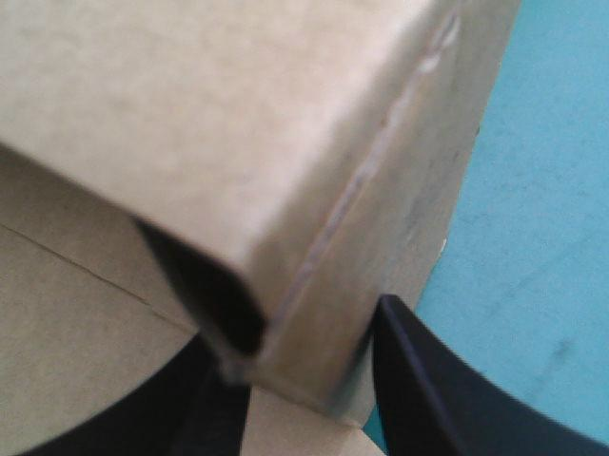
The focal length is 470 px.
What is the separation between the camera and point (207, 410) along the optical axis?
74 millimetres

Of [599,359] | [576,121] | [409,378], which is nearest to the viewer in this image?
[409,378]

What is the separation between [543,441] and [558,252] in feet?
0.624

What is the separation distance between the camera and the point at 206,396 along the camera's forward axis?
0.075 meters

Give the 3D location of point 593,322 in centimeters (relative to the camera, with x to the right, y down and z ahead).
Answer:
(13.1, 5.3, 21.5)

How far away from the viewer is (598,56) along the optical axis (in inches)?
10.28

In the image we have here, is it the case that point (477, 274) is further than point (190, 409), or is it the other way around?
point (477, 274)

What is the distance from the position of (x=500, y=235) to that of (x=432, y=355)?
165 millimetres

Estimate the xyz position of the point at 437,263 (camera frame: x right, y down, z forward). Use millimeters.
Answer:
(67, 29, 235)

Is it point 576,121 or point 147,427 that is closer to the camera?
point 147,427

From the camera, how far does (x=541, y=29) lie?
0.893 ft

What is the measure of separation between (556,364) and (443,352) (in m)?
0.154

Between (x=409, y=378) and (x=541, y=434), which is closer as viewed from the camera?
(x=541, y=434)

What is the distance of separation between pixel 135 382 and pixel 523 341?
18.6 centimetres

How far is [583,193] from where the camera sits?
23.6 centimetres

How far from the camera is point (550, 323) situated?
0.217 meters

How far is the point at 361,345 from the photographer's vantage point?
0.406 ft

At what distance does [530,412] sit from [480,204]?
0.184m

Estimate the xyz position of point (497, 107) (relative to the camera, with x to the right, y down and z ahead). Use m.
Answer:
(0.106, -0.054, 0.260)

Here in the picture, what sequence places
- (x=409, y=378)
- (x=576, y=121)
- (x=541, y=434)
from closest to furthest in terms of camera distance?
(x=541, y=434) < (x=409, y=378) < (x=576, y=121)

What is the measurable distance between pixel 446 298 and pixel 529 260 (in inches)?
1.73

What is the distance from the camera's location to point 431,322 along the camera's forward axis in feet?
0.739

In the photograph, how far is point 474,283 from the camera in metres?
0.229
